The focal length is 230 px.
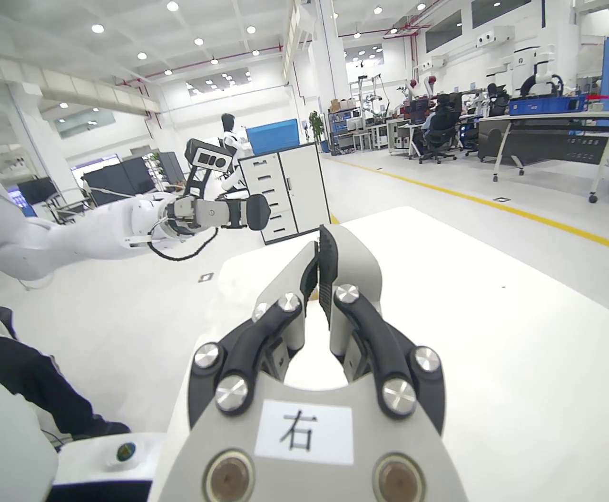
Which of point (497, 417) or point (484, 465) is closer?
point (484, 465)

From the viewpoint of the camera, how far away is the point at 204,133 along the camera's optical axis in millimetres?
5928

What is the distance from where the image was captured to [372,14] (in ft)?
16.01

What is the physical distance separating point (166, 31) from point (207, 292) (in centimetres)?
505.6

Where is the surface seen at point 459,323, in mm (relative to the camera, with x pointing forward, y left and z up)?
(297, -207, -110)

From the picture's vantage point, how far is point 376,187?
3.17m

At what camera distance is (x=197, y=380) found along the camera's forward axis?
61 millimetres

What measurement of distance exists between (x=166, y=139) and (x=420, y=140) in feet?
19.86

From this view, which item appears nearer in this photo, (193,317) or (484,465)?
(484,465)

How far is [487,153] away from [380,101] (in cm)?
359.1

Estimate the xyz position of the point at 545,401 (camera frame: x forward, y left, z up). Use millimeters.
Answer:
(193, -229, -154)

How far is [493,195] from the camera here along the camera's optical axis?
6.738 feet

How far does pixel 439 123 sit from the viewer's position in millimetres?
3485

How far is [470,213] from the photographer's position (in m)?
1.88

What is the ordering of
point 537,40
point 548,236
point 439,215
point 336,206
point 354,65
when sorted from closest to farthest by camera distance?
1. point 548,236
2. point 439,215
3. point 336,206
4. point 537,40
5. point 354,65

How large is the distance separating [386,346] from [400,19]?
25.589 ft

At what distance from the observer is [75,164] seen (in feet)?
16.56

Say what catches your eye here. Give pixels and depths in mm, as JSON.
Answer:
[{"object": "grey drawer cabinet", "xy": [290, 190], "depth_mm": 2173}]
